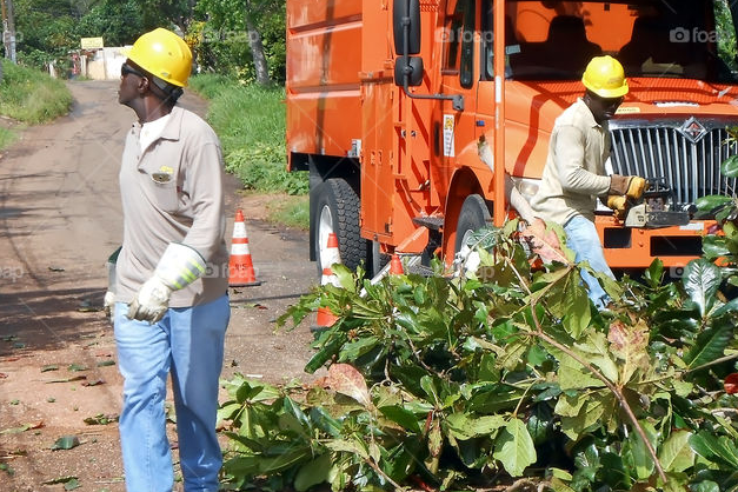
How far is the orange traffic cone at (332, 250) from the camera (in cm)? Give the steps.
Opposite edges: (328, 233), (334, 264)
Actual span ≈ 29.6 cm
Apparent span = sqrt((334 - 328)^2 + (264 - 233)^2) = 32 px
Focal length ≈ 1330 px
Distance from the camera = focal length * actual span / apparent span = 1330 * 29.6 / 32 = 1230.2 cm
